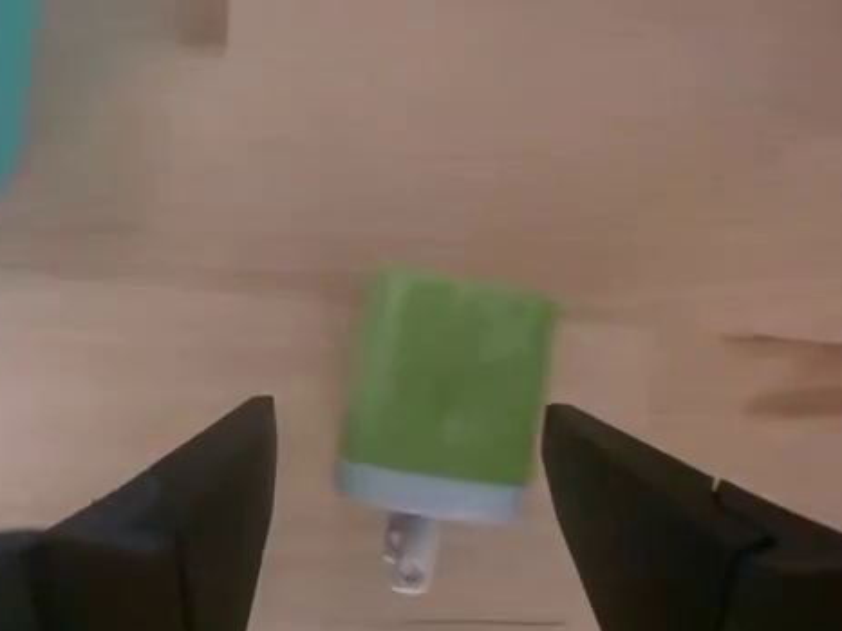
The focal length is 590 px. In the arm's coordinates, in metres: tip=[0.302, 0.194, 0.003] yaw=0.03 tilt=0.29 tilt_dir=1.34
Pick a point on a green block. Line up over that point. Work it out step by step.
Green block: pixel (445, 384)
Going straight down, the gripper lands at: (432, 426)
Error right in the image: about 0.001 m
Error up in the image: about 0.008 m
Image right, in the arm's axes = (cos(yaw), sin(yaw)) = (cos(0.03), sin(0.03)) = (1.000, 0.030)
Image up, in the arm's axes = (-sin(yaw), cos(yaw)) = (-0.030, 1.000)
Move = error right * image right + error up * image up = 0.001 * (1.000, 0.030) + 0.008 * (-0.030, 1.000) = (0.001, 0.008) m
Target = tip + move = (0.302, 0.194) + (0.001, 0.008) = (0.303, 0.202) m
Length of the move = sqrt(0.001^2 + 0.008^2) = 0.008 m
Lined up to begin with (within 0.02 m)? 0.008 < 0.02, so yes
